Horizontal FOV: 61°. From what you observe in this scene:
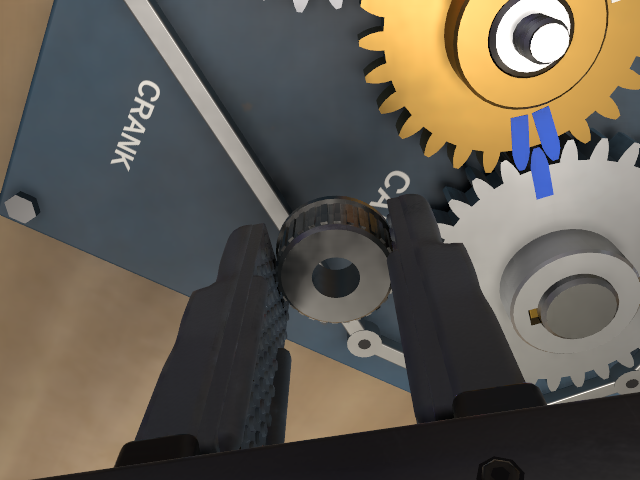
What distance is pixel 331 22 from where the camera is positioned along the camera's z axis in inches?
7.48

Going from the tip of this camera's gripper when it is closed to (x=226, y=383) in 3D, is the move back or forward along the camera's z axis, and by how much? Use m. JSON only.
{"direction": "back", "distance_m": 0.059}

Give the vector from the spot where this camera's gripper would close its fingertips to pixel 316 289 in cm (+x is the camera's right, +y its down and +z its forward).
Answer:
(-0.5, 0.9, -0.8)

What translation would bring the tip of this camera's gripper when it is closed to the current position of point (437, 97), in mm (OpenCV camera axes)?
(35, -52, 29)

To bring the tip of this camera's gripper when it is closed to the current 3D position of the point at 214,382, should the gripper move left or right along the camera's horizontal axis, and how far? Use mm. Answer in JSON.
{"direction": "left", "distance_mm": 23}

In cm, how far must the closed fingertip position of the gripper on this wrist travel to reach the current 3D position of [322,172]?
7.1

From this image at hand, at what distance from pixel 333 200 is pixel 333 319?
3.3 centimetres

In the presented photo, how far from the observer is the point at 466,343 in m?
0.089

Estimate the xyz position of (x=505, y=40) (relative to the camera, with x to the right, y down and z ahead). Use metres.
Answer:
(0.054, -0.058, 0.157)

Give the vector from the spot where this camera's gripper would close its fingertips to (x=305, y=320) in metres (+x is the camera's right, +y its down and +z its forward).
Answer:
(-0.011, 0.034, 0.100)

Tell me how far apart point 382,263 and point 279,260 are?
27 millimetres

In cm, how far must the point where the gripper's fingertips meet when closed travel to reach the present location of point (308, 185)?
7.2

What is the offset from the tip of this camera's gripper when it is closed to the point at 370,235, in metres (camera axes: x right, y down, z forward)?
(0.009, -0.005, -0.016)

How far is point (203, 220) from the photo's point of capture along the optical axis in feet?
0.751

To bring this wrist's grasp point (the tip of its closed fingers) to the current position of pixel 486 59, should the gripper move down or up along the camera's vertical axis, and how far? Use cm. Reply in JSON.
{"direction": "up", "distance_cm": 5.7}

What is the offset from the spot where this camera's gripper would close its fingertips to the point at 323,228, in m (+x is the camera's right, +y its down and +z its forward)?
(-0.003, -0.007, -0.017)

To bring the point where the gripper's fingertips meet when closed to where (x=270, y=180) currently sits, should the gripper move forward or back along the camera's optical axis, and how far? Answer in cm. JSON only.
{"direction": "forward", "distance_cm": 6.2}

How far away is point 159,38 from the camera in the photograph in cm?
18.7

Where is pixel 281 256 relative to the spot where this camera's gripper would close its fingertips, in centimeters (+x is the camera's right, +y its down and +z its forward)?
(-1.4, 0.1, -1.2)
